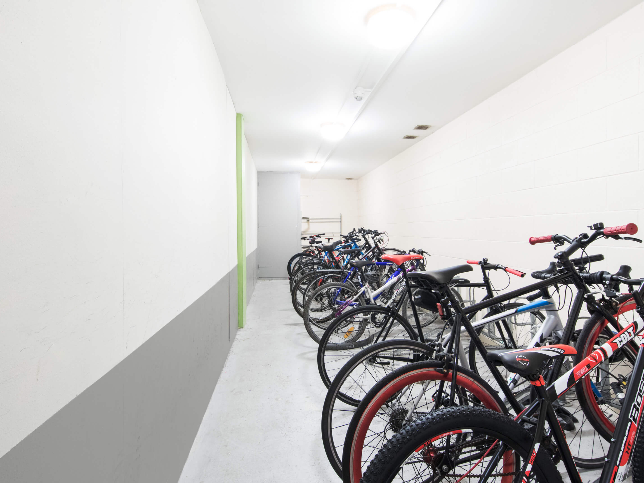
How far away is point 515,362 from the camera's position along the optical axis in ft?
3.29

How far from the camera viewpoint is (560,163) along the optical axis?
2693 millimetres

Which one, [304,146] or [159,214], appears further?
[304,146]

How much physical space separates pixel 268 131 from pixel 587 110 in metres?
3.50

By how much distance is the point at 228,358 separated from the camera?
3236mm

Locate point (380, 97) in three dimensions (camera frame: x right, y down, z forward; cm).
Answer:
(59, -143, 367)

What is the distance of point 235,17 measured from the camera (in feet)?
7.36

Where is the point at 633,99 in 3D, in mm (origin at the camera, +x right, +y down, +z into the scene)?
(1837, -836, 2134)

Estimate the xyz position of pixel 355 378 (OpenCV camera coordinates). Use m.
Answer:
(0.19, 0.73, 2.04)

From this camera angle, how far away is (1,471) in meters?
0.62

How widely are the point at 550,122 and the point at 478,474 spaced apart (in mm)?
2694

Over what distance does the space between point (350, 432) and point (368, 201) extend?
283 inches

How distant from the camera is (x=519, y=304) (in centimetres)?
216

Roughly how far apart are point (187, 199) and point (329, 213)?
25.3 ft

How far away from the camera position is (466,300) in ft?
11.1

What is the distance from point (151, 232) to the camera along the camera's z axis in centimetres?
134

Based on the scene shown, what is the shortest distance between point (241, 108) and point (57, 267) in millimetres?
3508

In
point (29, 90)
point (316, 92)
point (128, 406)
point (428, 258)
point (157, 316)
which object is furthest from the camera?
point (428, 258)

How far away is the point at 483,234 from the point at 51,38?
11.9ft

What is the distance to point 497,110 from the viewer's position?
11.5 feet

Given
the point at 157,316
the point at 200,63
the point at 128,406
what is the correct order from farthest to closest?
1. the point at 200,63
2. the point at 157,316
3. the point at 128,406

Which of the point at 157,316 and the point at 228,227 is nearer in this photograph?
the point at 157,316

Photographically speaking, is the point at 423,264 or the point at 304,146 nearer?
the point at 423,264
